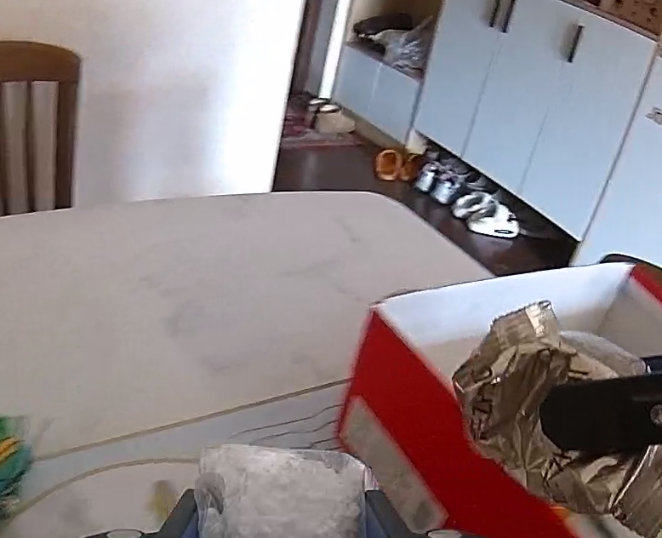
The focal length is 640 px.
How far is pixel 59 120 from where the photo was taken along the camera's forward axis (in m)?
1.110

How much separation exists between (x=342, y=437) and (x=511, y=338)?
26.7 centimetres

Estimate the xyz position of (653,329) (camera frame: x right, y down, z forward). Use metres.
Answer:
(0.277, 0.044, 0.497)

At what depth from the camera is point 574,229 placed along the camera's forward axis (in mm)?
2254

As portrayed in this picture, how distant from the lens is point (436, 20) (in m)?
2.715

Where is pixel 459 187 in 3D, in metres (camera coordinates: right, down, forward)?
(0.541, -0.350, 2.657)

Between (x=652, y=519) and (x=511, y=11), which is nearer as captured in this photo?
(x=652, y=519)

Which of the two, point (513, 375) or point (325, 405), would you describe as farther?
point (325, 405)

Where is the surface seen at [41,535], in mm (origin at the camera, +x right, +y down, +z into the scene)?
(-163, 148, 310)

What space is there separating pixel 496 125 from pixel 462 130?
194 millimetres

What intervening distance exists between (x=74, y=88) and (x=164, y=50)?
0.813ft

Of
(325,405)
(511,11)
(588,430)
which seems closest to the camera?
(588,430)

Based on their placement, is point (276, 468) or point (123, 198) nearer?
point (276, 468)

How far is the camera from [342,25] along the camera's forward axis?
311.8cm

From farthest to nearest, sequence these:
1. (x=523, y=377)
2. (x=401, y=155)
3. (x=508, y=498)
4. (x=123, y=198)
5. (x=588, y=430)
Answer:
(x=401, y=155) > (x=123, y=198) > (x=508, y=498) > (x=523, y=377) > (x=588, y=430)

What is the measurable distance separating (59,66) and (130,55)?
8.02 inches

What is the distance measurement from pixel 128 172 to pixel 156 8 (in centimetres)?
37.5

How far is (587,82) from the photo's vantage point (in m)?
2.102

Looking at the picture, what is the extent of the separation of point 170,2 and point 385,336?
1085 mm

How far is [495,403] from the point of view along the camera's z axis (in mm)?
167

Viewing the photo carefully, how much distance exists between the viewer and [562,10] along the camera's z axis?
2.130m

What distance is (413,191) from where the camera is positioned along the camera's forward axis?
276.8cm

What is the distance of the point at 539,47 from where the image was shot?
2238mm
